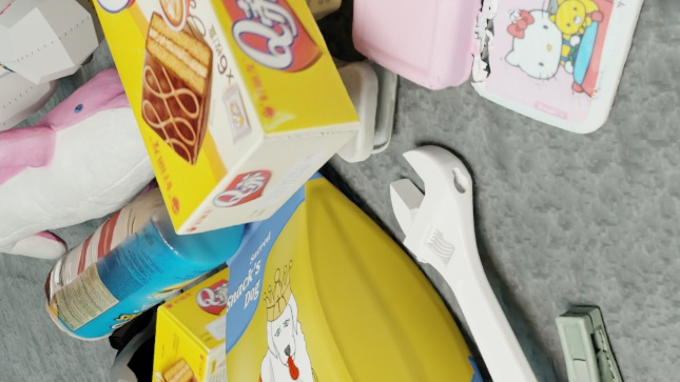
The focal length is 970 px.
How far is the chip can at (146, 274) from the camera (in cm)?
75.3
